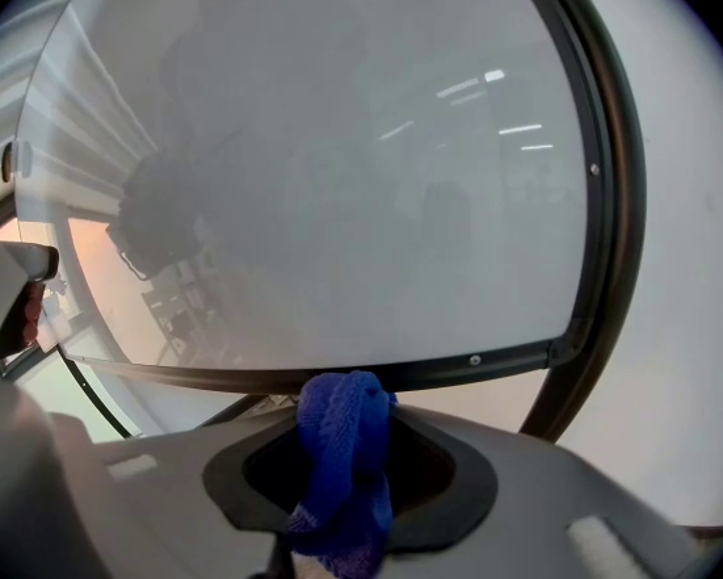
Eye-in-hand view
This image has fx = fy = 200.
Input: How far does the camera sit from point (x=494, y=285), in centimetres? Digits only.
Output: 8.0
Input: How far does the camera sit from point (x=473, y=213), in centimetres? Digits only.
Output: 7.0
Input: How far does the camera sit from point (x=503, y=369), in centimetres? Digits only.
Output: 9.1
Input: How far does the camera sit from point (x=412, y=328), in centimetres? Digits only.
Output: 9.0
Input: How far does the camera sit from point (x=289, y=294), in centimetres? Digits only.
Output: 8.8
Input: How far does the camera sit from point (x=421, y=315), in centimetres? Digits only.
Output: 8.7
